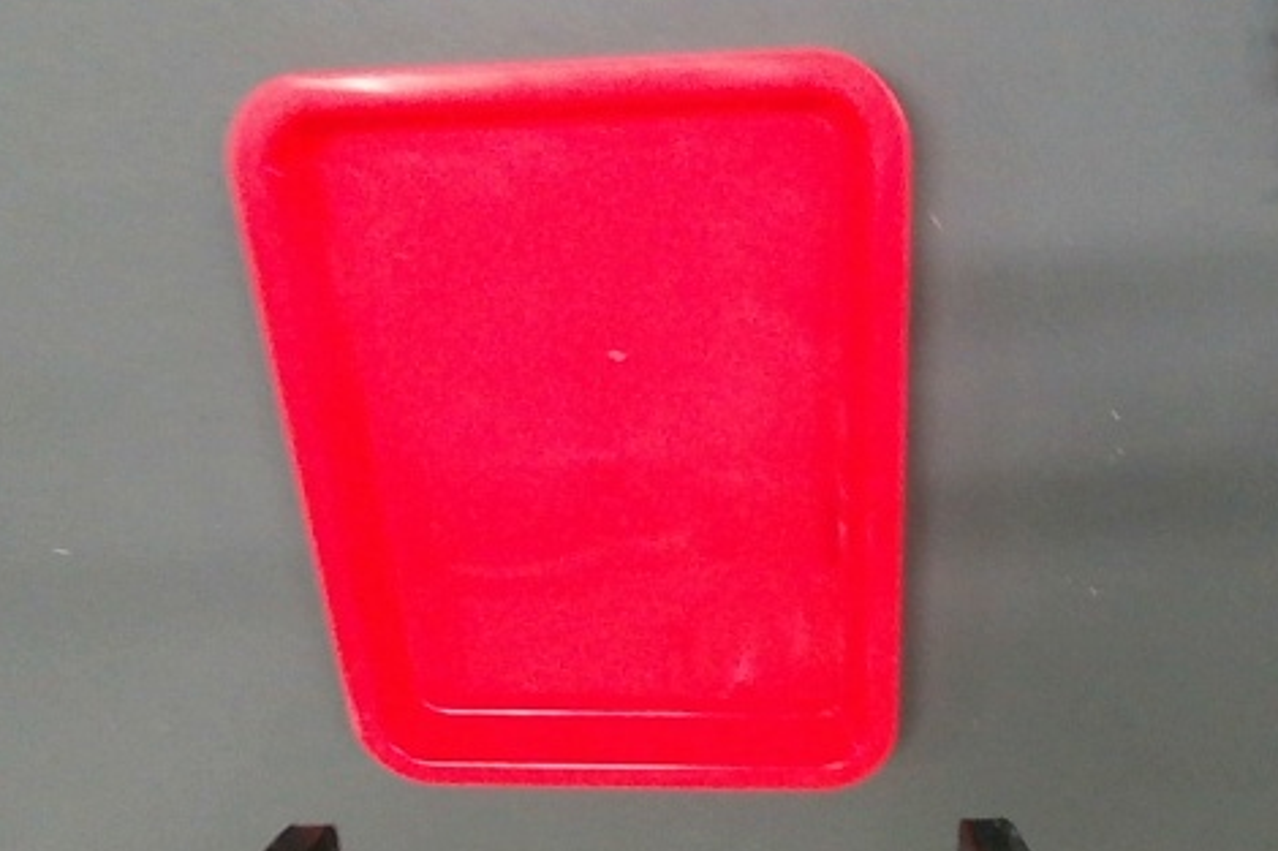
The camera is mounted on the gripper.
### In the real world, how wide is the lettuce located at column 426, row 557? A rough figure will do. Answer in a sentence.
I don't see any lettuce in this image.

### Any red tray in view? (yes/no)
Yes.

